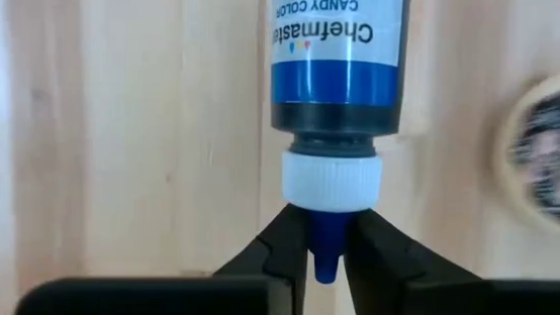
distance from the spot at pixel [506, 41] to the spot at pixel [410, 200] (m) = 0.10
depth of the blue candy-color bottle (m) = 0.08
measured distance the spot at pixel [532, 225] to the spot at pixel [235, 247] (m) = 0.17
